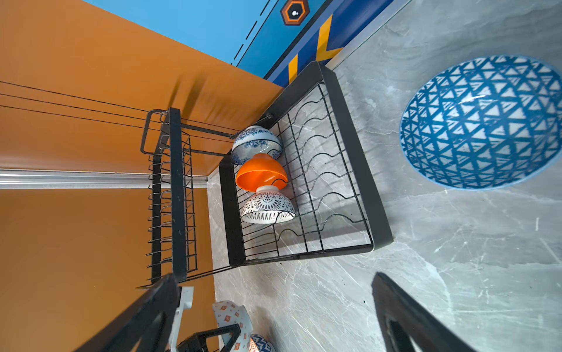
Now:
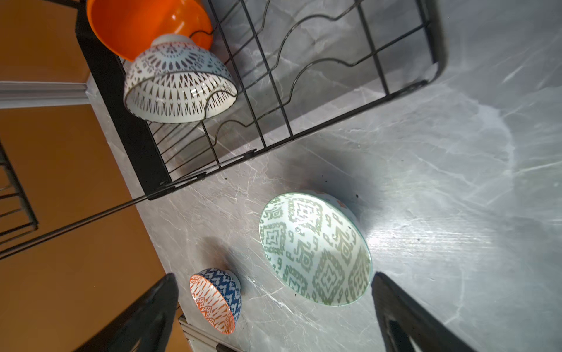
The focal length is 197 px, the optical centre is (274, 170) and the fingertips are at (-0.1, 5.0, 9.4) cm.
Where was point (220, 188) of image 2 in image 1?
[276, 269]
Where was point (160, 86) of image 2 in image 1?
[258, 212]
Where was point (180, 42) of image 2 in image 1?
[271, 192]
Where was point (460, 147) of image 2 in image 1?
[420, 284]
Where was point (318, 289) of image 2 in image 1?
out of view
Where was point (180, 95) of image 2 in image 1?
[264, 210]
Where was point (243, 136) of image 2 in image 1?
[295, 238]
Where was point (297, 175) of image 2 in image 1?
[327, 275]
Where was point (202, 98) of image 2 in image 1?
[276, 214]
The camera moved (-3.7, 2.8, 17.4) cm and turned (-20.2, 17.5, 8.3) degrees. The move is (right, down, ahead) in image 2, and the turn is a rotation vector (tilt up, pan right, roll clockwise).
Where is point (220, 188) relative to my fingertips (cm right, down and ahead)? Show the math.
Same point in image 1: (276, 269)
Lens distortion: small
With the camera's turn undone = (276, 269) rotated by (20.2, -17.5, -8.3) degrees = (225, 197)
Shift in y = 197 - 188 = 9 px, too small to triangulate
Depth by eye ≈ 33.6 cm
Right of the camera ≈ -9.1 cm
Down from the camera ≈ 2.8 cm
Offset = (right, down, depth) - fingertips = (-9.1, 2.8, 33.6) - (-0.1, 5.0, 9.4) = (-9.0, -2.2, 24.2) cm
Would closing now pinch that exact spot? no
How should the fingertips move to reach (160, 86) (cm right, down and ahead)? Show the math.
Same point in image 1: (258, 212)
Lens distortion: small, but non-square pixels can throw off triangulation
Depth by eye ≈ 23.9 cm
Right of the camera ≈ -13.8 cm
Down from the camera ≈ -9.5 cm
Offset = (right, down, depth) - fingertips = (-13.8, -9.5, 23.9) - (-0.1, 5.0, 9.4) = (-13.7, -14.5, 14.5) cm
Would closing now pinch that exact spot? no
